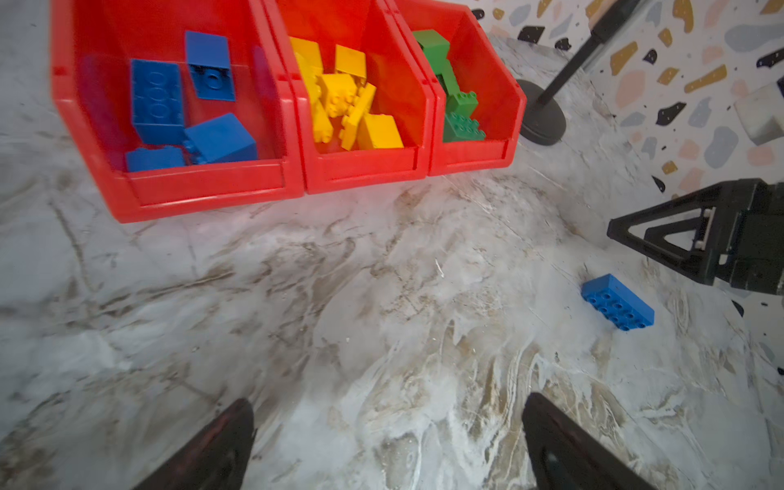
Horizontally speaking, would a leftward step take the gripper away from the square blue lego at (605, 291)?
yes
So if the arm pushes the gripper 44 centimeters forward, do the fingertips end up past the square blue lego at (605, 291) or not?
yes
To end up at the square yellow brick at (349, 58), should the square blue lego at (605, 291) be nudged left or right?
left
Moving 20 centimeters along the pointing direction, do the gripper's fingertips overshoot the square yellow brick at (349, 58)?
no
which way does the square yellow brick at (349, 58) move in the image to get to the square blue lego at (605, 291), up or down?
down
